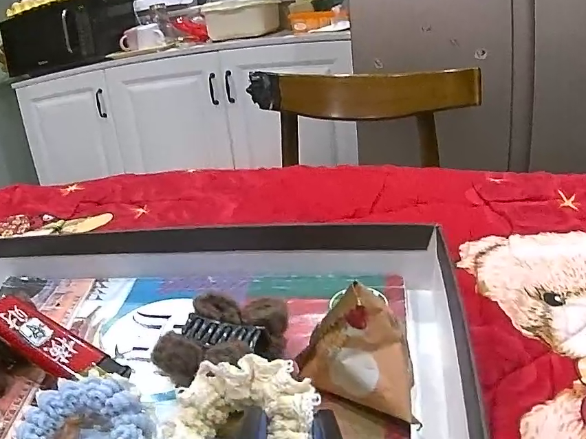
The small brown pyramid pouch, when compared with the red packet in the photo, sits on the right.
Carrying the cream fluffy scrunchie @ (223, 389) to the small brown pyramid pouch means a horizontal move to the right in the frame.
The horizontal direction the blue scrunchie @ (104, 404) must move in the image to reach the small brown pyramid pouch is right.
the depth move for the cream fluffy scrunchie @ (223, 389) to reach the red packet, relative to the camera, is farther
